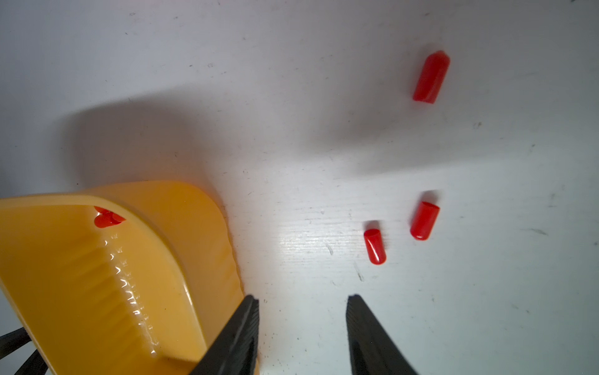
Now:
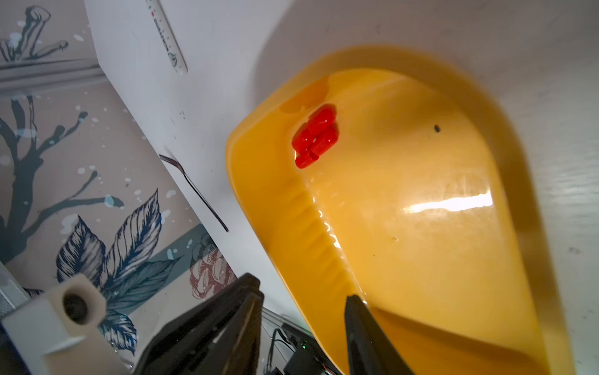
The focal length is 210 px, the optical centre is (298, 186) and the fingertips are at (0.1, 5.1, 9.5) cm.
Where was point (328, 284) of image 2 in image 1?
[115, 340]
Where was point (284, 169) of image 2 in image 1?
[78, 226]
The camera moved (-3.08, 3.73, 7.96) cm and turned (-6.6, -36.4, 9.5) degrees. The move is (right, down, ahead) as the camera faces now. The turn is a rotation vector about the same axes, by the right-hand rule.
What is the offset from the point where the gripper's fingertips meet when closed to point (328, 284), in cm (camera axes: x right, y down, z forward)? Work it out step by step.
Match in image 1: (115, 340)
Lens distortion: small, but non-square pixels can throw off triangulation
Depth by eye ≈ 20.8 cm
Right of the camera ≈ 3.0 cm
Down from the camera ≈ 9.1 cm
Offset = (right, down, depth) − fingertips = (3.0, 9.1, 20.8) − (0.1, 5.1, 9.5) = (2.9, 4.0, 11.3) cm
If I closed now, would that point be between the fingertips? no
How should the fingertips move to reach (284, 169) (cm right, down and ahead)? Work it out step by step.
Match in image 1: (78, 226)
Lens distortion: small, but non-square pixels can throw off triangulation
Depth by eye ≈ 17.8 cm
Right of the camera = (x − centre x) × depth / focal length = (284 − 298) × 17.8 / 210 = -1.2 cm
Down from the camera = (y − centre y) × depth / focal length = (169 − 186) × 17.8 / 210 = -1.4 cm
Offset = (right, down, depth) − fingertips = (-1.2, -1.4, 17.8) − (0.1, 5.1, 9.5) = (-1.3, -6.5, 8.3) cm
If I closed now, would that point be between the fingertips? no
